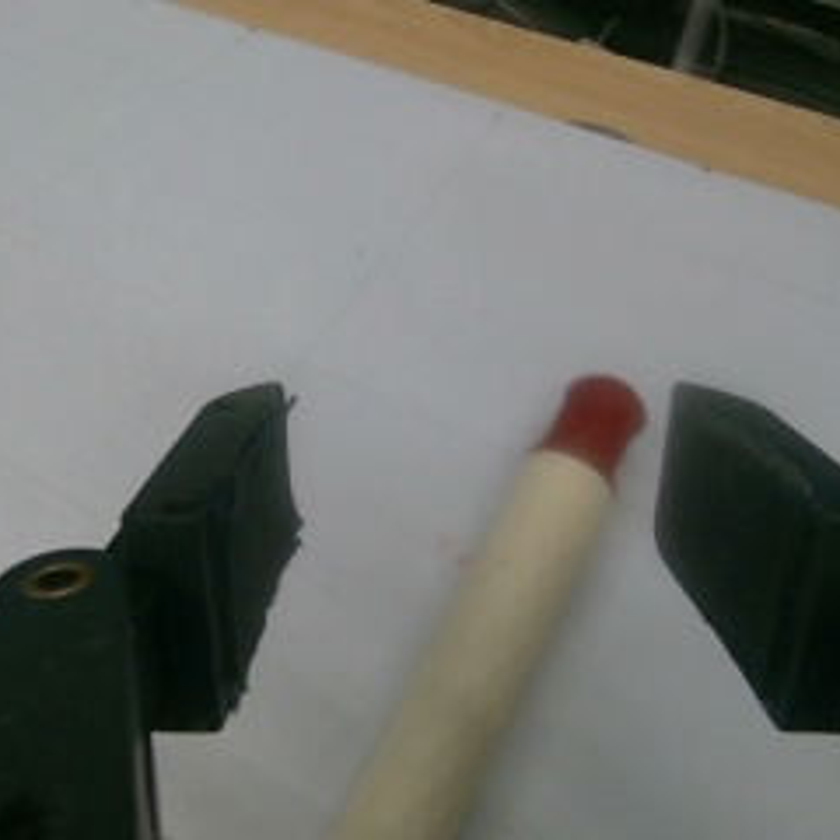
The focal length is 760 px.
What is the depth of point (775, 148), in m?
0.32
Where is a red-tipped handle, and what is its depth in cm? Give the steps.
Position in the image: (600, 421)
Edge pixels: (564, 405), (628, 441)
Apparent span = sqrt((628 - 564)^2 + (441 - 405)^2) = 73 px
Actual span: about 1.7 cm
Distance from the camera = focal length * actual span / apparent span = 760 * 1.7 / 73 = 17.7 cm
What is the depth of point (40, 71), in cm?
30.5
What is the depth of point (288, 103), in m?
0.30
